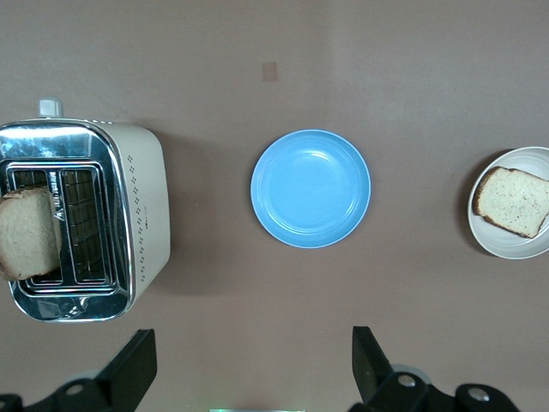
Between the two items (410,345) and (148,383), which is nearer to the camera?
(148,383)

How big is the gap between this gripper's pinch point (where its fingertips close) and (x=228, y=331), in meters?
0.497

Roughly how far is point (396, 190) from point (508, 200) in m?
0.192

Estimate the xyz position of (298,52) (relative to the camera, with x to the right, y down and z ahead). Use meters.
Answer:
(0.033, -0.248, 0.523)

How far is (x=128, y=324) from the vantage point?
615 millimetres

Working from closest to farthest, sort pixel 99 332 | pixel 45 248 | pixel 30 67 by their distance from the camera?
pixel 45 248, pixel 30 67, pixel 99 332

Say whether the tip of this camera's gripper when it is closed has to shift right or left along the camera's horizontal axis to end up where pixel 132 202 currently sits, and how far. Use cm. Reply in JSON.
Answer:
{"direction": "left", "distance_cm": 16.7}

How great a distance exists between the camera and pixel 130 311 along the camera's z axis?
60.9 centimetres

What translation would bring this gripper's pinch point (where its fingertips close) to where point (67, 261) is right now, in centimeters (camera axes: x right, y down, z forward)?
(-24.4, 0.0, 23.5)

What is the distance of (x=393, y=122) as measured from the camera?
0.552 m

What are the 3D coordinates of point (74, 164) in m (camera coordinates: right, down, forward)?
(-0.229, -0.051, 0.373)

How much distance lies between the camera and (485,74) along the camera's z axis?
53.9 cm

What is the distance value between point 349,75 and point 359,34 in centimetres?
6.3

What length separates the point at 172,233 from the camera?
0.580m

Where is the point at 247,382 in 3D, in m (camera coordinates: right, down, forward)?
(-0.059, 0.340, 0.650)

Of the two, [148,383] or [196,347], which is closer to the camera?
[148,383]

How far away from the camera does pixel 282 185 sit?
0.562 m

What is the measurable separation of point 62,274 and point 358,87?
1.639 feet

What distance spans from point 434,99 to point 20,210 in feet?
1.973

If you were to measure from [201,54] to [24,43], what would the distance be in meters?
0.269

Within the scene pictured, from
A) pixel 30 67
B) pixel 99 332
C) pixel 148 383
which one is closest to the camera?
pixel 148 383

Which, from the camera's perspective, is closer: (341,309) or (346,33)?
(346,33)

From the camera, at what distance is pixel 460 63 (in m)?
0.535

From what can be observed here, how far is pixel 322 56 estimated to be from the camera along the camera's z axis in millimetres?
526

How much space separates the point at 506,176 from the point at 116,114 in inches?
25.90

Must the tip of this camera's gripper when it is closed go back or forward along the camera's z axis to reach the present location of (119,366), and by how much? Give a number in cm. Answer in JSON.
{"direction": "back", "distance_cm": 4.8}

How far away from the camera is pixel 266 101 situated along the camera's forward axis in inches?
21.19
